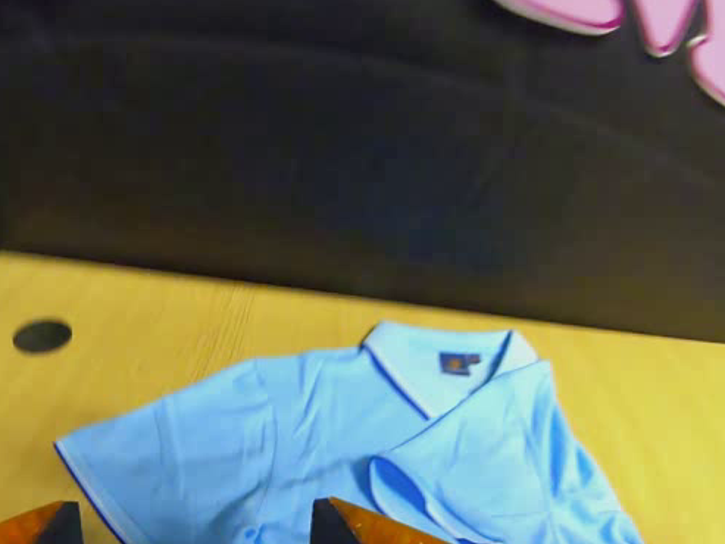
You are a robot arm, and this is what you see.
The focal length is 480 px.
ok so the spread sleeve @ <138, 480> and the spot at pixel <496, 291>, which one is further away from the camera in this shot The spot at pixel <496, 291>
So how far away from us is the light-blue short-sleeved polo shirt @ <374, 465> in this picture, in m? 0.288 meters
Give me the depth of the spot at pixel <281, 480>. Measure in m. 0.268 meters
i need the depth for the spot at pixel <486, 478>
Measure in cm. 28.0 centimeters
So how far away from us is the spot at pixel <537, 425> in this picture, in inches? 13.5 inches
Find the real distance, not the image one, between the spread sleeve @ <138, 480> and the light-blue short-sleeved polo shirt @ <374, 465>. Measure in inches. 6.0 inches
